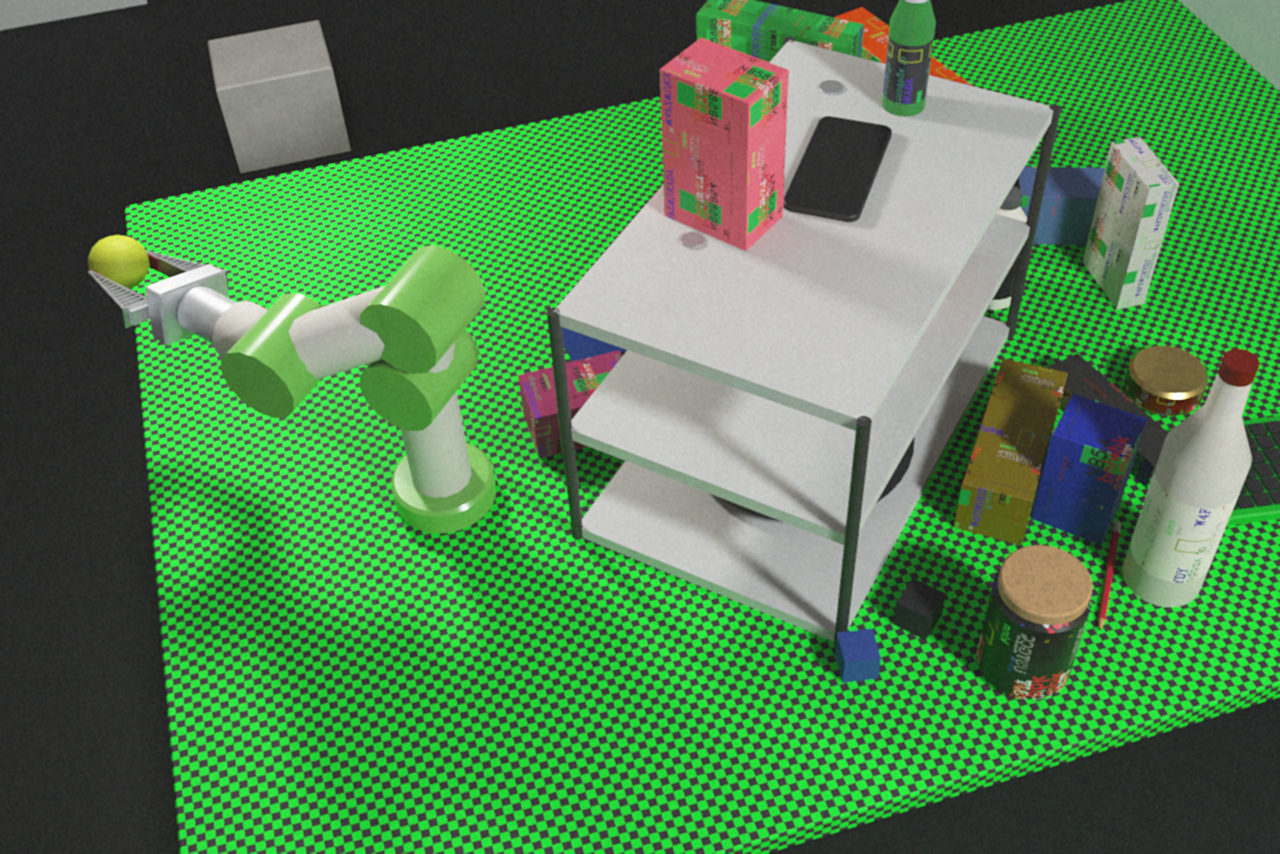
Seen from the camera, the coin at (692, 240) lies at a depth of 1.33 metres.
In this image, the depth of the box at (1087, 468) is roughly 1.41 metres.
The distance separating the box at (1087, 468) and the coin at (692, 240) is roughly 0.45 metres.
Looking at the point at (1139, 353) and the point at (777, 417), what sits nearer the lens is the point at (777, 417).
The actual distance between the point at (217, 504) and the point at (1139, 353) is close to 1.04 metres.
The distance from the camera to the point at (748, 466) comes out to 1.34 metres.
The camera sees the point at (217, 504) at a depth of 1.55 metres.
